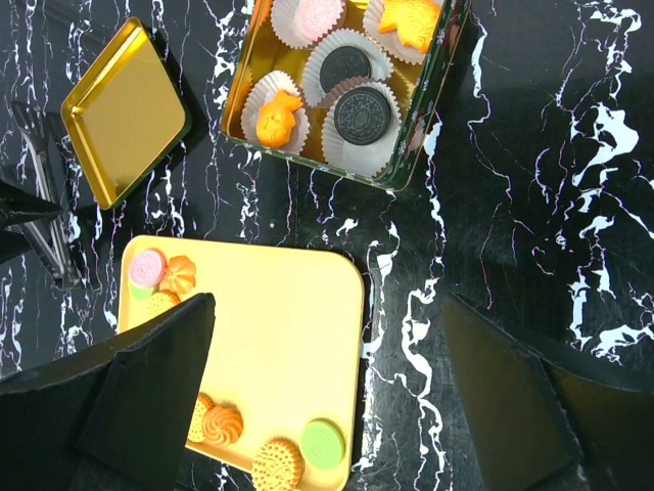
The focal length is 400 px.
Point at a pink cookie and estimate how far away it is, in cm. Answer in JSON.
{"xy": [148, 263], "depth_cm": 45.1}
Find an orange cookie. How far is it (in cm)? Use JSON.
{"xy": [278, 462], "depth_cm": 36.7}
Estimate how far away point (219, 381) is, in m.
0.42
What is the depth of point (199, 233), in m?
0.44
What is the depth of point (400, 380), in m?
0.34
